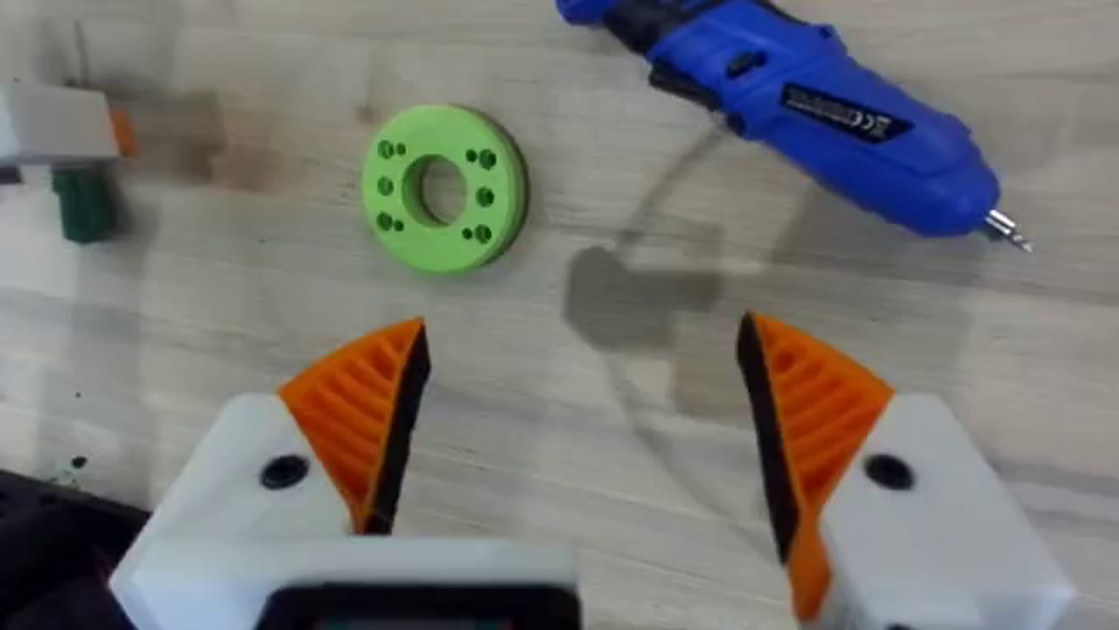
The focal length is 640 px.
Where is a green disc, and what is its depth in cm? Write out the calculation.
Pixel: (432, 132)
Edge pixels: (444, 105), (444, 272)
Size in pixels = 272 − 105 = 167 px
Real size ≈ 8.6 cm
Distance from the camera = focal length × real size / size in pixels = 640 × 8.6 / 167 = 33.0 cm
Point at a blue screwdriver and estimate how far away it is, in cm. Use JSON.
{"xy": [743, 60], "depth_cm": 25.9}
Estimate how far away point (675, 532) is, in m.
0.363
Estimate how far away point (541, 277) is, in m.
0.353
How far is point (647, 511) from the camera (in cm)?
36.5
